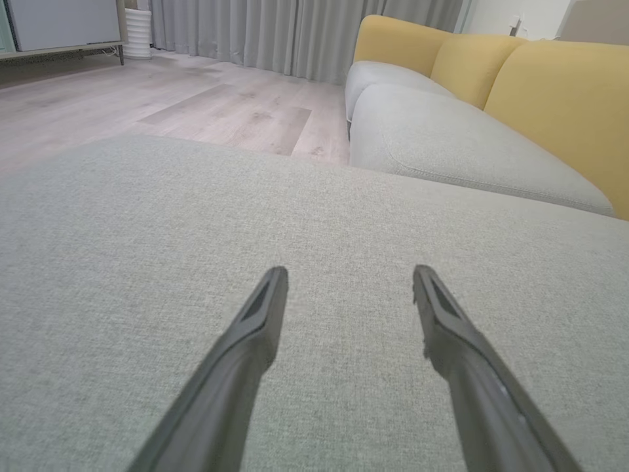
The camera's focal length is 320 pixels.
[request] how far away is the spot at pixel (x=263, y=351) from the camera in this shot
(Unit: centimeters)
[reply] Somewhere near 8.0 centimeters.
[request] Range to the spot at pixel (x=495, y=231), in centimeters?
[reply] Depth: 32.0 centimeters.
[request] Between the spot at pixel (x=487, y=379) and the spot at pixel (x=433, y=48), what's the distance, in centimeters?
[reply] approx 292.3 centimeters
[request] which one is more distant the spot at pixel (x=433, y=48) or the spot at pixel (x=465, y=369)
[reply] The spot at pixel (x=433, y=48), I'd say.
